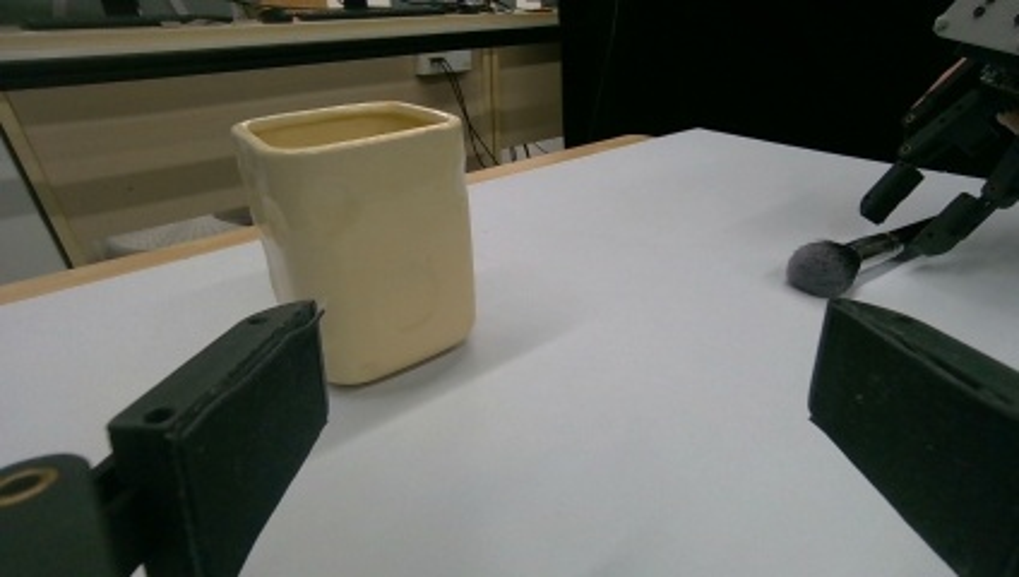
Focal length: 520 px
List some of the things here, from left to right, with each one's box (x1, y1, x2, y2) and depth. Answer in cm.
yellow ceramic cup: [233, 101, 476, 385]; 19.9 cm
white power outlet: [416, 50, 471, 75]; 152.7 cm
black makeup brush: [786, 219, 932, 298]; 28.9 cm

